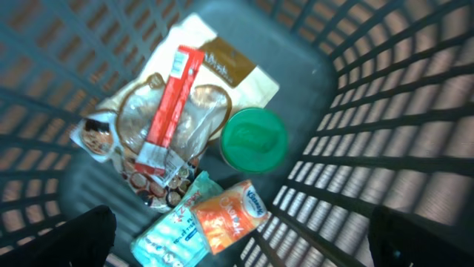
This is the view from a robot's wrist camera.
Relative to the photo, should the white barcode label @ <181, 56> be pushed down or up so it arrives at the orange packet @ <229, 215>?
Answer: down
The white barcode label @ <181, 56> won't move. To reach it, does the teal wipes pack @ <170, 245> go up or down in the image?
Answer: up
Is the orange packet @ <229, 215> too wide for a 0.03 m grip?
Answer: yes
